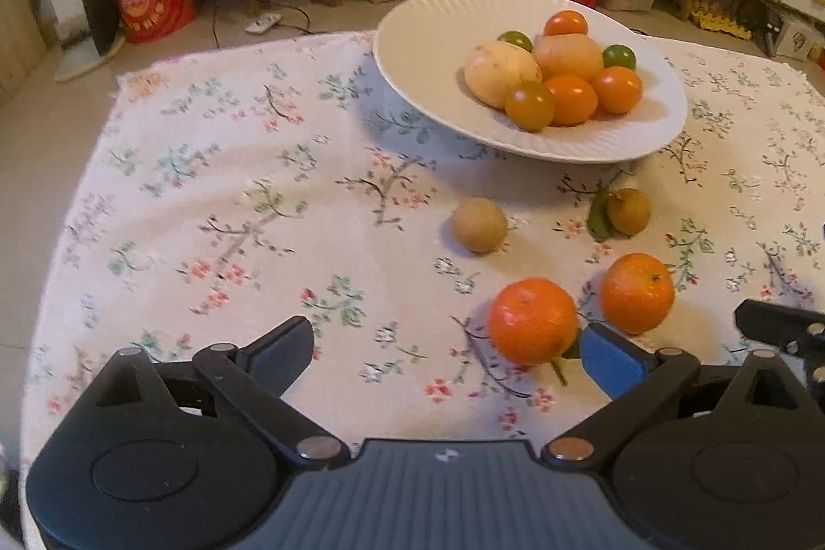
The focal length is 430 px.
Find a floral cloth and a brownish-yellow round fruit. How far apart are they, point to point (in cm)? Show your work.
Floral cloth: pixel (259, 186), depth ≈ 22.5 cm
Brownish-yellow round fruit: pixel (480, 222), depth ≈ 20.5 cm
Offset across the image ≈ 12.3 cm
Depth offset = 22.5 − 20.5 = 2.0 cm
Distance = √(offset across the image² + depth offset²) = √(12.3² + 2.0²) = 12.5 cm
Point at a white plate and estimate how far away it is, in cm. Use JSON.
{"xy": [425, 41], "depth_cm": 28.1}
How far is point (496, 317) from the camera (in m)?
0.172
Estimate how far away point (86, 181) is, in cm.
21.9
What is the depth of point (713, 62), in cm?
36.6
